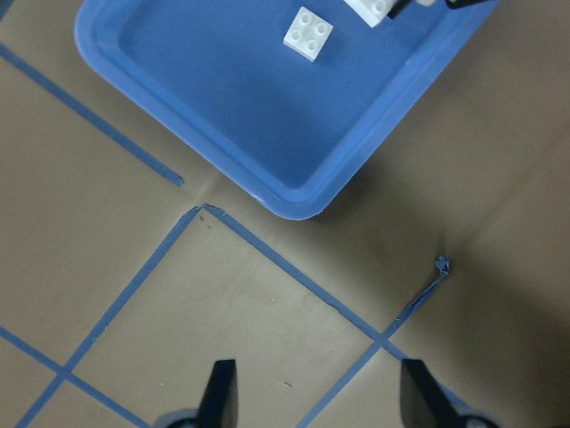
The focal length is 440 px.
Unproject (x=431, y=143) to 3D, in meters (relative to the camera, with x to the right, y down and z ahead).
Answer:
(0.142, -0.069, 0.427)

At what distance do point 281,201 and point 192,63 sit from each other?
15.0 centimetres

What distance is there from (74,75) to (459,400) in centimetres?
51.7

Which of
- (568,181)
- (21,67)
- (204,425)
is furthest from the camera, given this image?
(568,181)

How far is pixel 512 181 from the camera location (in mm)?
436

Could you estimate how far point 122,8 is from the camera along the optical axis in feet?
1.259

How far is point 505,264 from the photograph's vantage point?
17.86 inches

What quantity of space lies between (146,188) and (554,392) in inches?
19.41

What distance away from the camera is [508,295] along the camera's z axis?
46.0 cm

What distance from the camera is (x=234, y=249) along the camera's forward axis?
17.41 inches

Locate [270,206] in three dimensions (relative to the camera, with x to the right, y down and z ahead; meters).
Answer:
(-0.013, -0.006, 0.403)

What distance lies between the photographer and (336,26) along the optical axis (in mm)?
401

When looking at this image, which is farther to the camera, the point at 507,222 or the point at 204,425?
the point at 507,222

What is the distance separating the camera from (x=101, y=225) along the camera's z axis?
0.433 meters

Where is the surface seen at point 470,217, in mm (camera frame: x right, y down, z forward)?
(187, 3, 442)

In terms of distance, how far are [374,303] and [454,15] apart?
28.6cm

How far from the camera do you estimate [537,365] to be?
1.566ft

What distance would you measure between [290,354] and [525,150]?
0.317 m

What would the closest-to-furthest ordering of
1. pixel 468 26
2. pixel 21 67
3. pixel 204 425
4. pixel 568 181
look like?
pixel 204 425 < pixel 468 26 < pixel 21 67 < pixel 568 181

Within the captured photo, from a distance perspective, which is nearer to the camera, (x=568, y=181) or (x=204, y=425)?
(x=204, y=425)

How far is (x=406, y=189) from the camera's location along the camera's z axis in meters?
0.435

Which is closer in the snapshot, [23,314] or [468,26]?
[468,26]

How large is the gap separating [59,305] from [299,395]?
0.883ft
